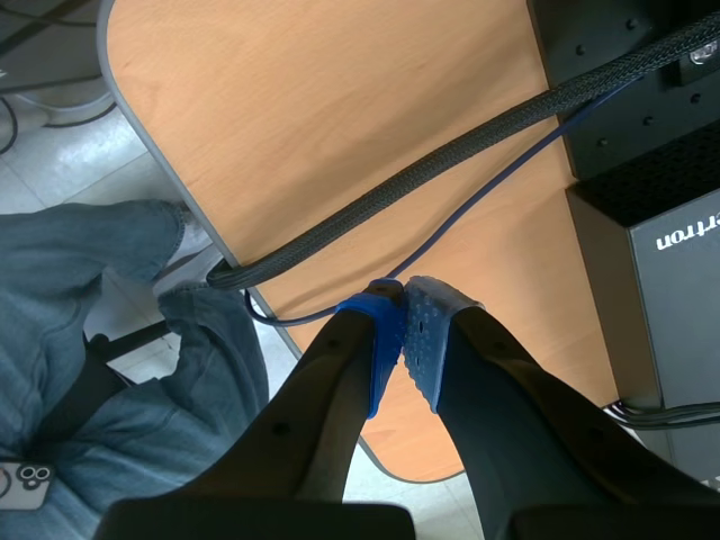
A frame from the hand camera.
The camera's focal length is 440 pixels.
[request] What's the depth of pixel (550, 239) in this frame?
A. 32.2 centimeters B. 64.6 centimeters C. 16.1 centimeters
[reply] A. 32.2 centimeters
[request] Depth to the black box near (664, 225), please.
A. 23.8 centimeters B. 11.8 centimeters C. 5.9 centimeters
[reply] A. 23.8 centimeters
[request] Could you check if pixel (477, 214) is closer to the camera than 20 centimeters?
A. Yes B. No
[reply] B. No
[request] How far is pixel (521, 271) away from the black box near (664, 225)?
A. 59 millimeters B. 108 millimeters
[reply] B. 108 millimeters
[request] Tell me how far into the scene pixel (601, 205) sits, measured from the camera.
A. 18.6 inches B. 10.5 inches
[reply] B. 10.5 inches
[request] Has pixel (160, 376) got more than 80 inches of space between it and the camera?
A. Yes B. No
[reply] B. No
